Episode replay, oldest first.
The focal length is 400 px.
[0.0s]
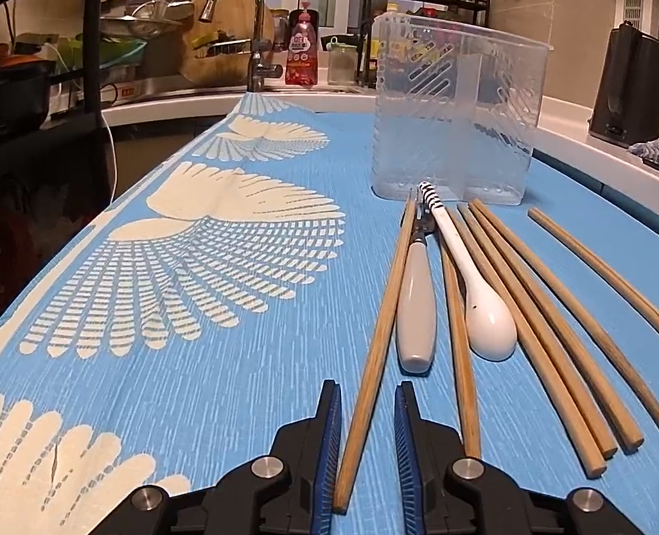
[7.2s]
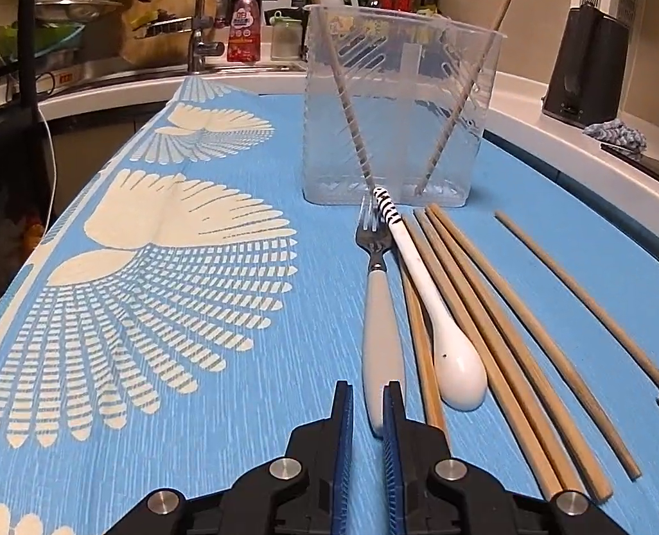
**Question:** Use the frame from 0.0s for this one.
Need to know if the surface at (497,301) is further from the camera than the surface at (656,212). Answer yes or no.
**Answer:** No.

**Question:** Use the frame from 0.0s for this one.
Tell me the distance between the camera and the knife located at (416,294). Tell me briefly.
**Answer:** Somewhere near 17.5 cm.

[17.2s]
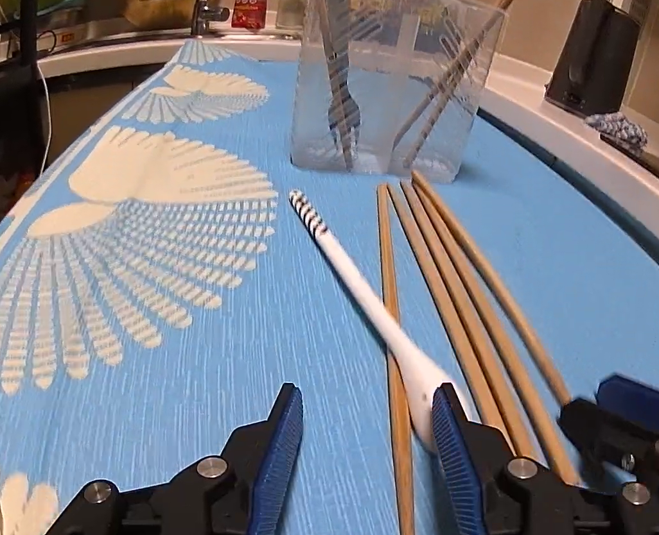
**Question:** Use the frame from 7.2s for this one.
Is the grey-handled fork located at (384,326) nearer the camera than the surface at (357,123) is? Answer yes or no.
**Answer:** Yes.

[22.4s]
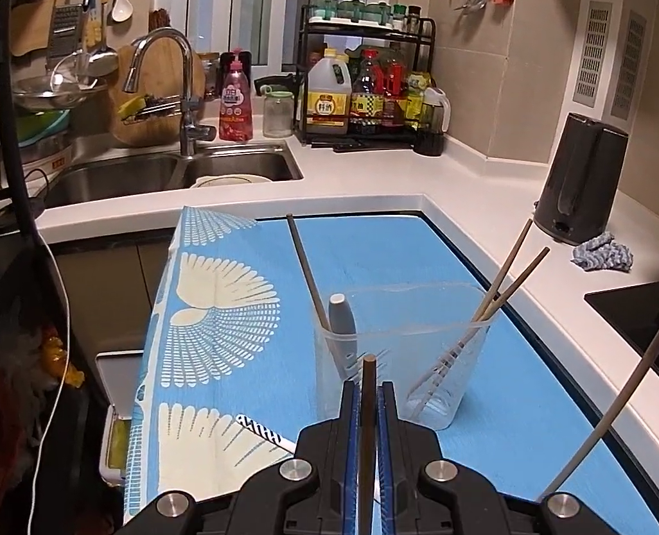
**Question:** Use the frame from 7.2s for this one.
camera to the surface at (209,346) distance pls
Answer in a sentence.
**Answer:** The surface at (209,346) sits about 16.9 cm away.

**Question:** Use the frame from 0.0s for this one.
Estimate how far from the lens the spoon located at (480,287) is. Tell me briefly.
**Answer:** Maybe 17.2 cm.

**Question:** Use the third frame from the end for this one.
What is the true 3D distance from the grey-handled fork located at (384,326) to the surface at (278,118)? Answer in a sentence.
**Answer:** It comes to 43.7 cm.

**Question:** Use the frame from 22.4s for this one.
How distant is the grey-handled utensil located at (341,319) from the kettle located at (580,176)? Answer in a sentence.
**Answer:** I get 55.9 cm.

